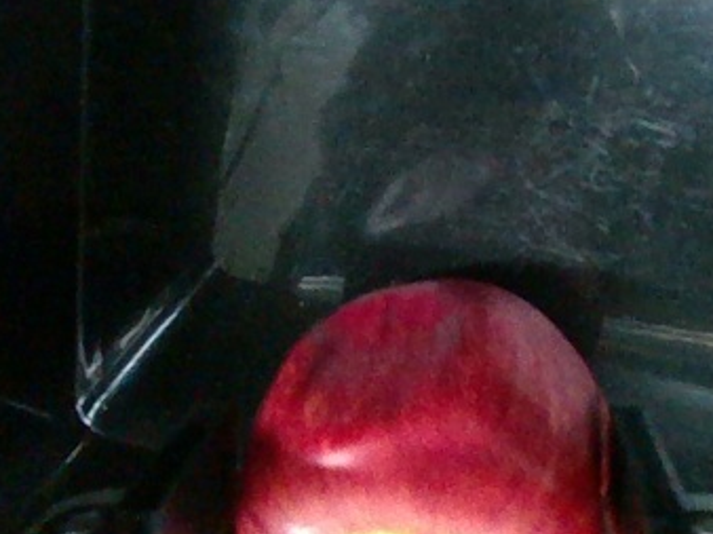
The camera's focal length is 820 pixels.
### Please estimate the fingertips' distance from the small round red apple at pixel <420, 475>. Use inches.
1.8

